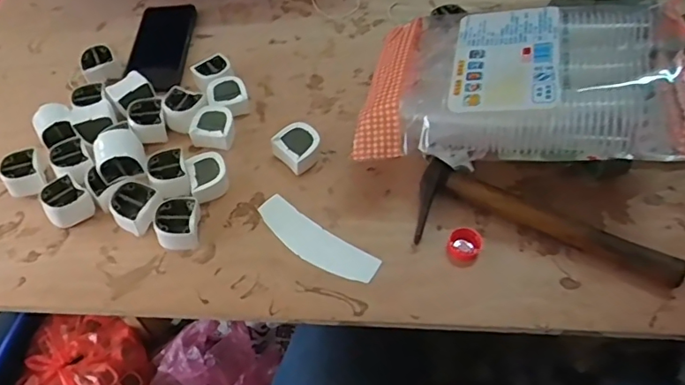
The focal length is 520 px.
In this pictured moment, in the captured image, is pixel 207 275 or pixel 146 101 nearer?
pixel 207 275

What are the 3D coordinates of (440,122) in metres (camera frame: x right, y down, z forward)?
(0.092, -0.068, 0.522)

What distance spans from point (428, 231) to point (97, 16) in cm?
60.3

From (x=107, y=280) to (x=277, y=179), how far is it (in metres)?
0.21

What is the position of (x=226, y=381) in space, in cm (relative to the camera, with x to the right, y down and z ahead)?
(-21.9, 35.2, 95.4)

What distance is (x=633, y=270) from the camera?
19.69 inches

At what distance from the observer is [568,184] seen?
1.840ft

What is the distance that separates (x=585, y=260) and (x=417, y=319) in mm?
167

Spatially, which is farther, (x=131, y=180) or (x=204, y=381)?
(x=204, y=381)

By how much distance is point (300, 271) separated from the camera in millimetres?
512

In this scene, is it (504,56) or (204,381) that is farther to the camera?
(204,381)

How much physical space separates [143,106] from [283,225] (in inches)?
9.18

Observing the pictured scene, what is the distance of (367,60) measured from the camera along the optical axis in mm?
694

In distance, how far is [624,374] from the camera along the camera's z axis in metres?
1.05

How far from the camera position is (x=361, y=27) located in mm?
734

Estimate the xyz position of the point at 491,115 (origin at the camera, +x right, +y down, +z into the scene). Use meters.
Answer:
(0.134, -0.071, 0.499)

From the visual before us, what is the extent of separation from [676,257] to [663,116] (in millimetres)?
125

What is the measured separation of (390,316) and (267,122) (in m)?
0.28

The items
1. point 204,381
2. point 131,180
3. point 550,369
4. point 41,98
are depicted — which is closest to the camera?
point 131,180

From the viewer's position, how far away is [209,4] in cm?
76.5

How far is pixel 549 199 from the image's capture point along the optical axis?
21.67 inches

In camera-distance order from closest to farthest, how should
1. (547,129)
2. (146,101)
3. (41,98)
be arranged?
(547,129)
(146,101)
(41,98)

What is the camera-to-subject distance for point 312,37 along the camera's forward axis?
2.369ft
